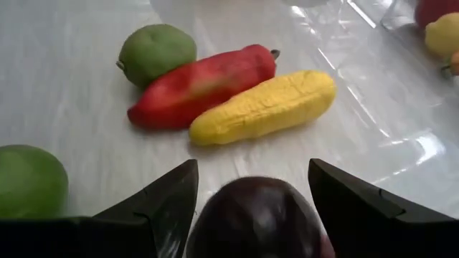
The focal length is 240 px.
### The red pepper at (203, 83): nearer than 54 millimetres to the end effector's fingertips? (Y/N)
N.

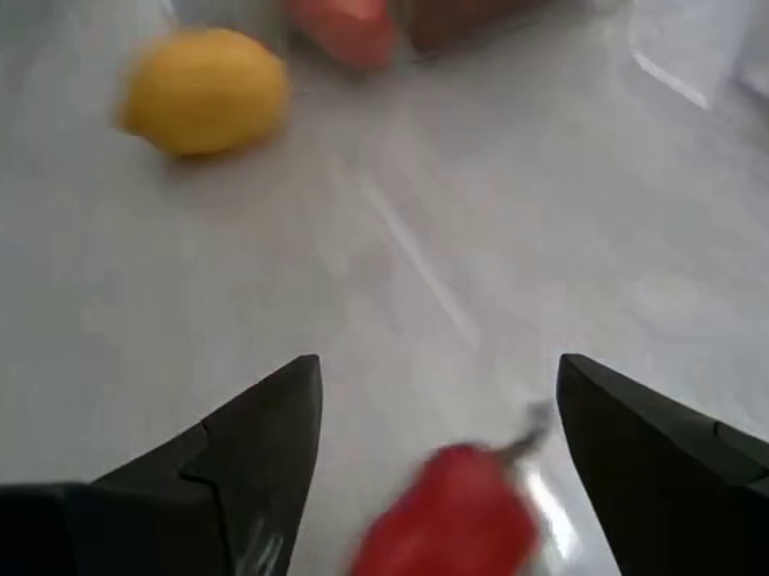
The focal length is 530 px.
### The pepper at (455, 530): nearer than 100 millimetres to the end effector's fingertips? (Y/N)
Y.

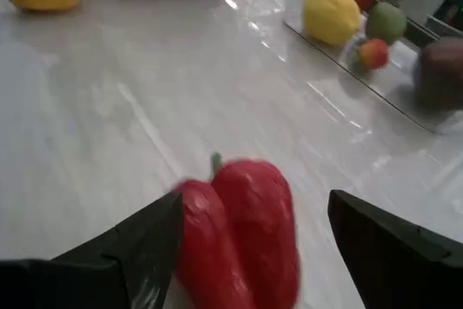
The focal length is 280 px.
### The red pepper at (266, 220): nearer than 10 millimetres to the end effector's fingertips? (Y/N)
N.

